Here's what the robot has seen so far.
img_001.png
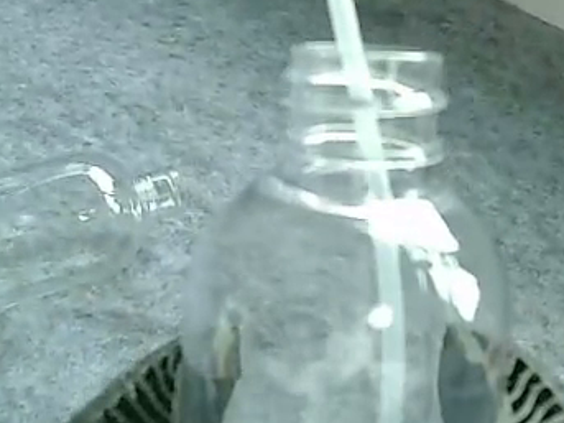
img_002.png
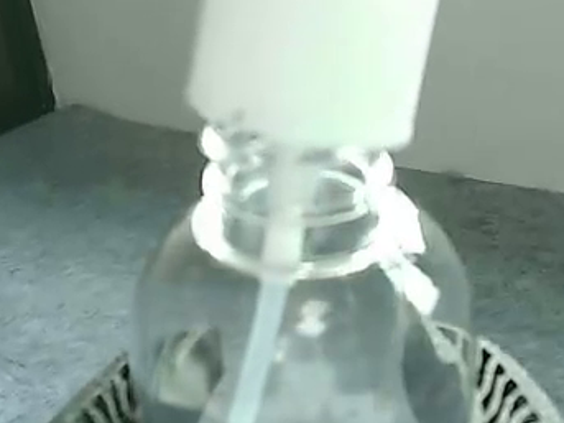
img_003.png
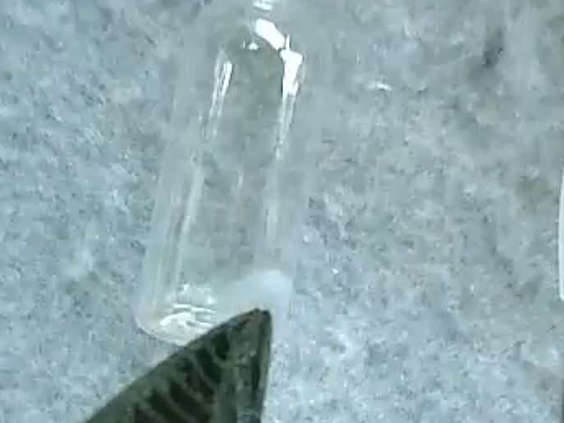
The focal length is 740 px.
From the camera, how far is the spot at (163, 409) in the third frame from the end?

The depth is 101 millimetres.

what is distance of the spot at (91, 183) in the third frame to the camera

Somewhere near 231 millimetres.

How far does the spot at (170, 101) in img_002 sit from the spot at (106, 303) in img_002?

Looks like 323 millimetres.

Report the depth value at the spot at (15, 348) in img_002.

Close to 398 millimetres.

